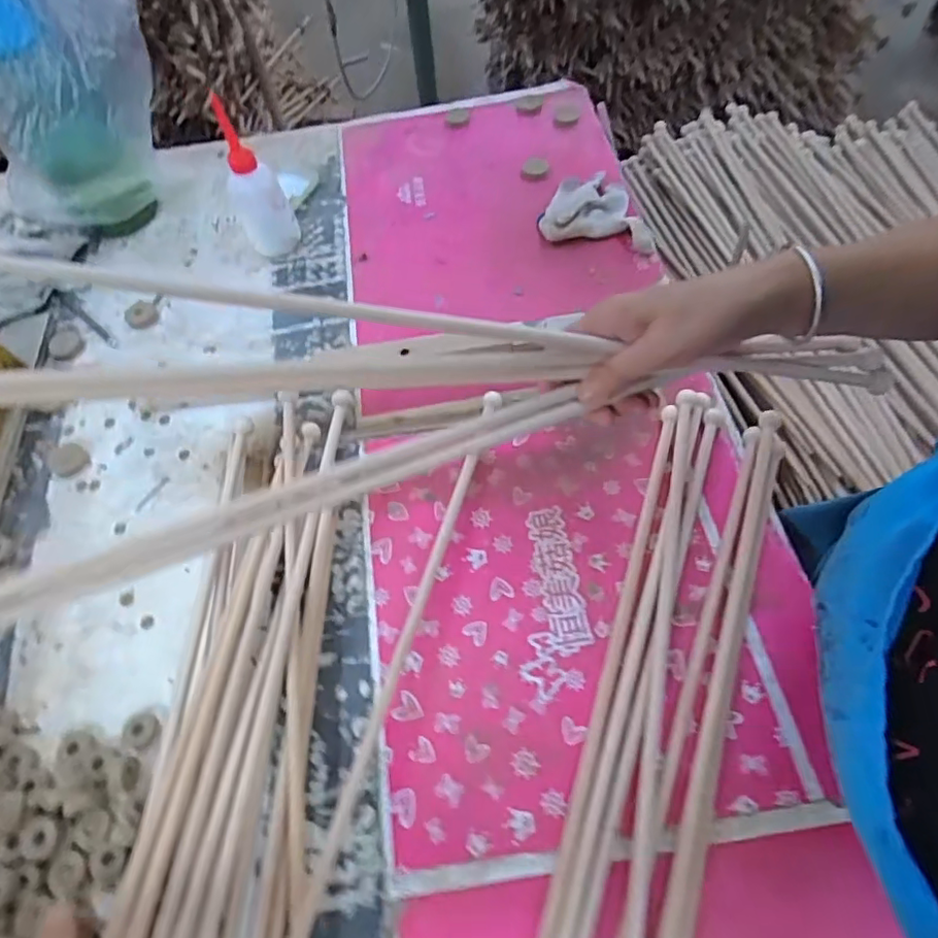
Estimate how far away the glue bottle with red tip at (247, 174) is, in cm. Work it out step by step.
Endpoints: (209, 95), (291, 251)
True size ≈ 20.1 cm
Apparent size = √((291 - 209)² + (251 - 95)²) = 176 px
Focal length ≈ 600 px
Depth = focal length · true size / apparent size = 600 · 20.1 / 176 = 68.5 cm
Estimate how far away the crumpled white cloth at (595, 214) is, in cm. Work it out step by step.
Endpoints: (537, 224), (652, 239)
True size ≈ 14.0 cm
Apparent size = √((652 - 537)² + (239 - 224)²) = 116 px
Depth = focal length · true size / apparent size = 600 · 14.0 / 116 = 72.4 cm
